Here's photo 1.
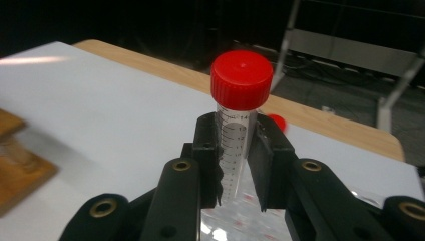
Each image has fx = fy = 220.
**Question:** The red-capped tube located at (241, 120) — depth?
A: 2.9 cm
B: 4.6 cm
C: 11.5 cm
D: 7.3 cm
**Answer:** D

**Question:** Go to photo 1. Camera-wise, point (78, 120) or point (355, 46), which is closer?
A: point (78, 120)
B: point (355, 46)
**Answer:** A

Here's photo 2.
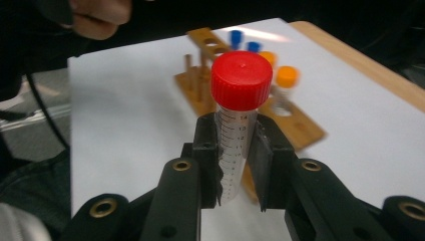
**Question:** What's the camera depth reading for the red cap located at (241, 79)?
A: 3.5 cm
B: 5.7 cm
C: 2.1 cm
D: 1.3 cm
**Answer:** B

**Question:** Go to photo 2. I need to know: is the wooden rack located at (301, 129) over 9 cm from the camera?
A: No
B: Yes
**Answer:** B

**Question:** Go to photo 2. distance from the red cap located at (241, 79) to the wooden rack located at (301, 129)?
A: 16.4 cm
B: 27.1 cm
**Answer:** A

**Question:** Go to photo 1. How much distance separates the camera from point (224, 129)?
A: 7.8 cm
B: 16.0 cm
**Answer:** A

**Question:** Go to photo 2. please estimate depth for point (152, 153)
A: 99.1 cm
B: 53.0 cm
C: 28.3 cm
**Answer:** C

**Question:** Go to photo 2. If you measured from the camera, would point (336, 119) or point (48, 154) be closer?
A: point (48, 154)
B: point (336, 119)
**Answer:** B

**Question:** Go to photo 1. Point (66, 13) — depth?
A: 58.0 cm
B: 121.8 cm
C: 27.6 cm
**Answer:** B

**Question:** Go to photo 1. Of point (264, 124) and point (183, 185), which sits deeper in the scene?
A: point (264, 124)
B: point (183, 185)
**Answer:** A

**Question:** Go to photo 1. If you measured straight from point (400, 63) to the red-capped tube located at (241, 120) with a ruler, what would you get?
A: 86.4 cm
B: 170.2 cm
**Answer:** B

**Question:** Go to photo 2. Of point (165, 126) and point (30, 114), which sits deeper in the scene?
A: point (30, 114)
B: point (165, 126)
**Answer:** A

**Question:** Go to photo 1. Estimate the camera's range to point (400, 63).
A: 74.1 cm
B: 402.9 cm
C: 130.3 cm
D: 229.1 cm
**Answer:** C

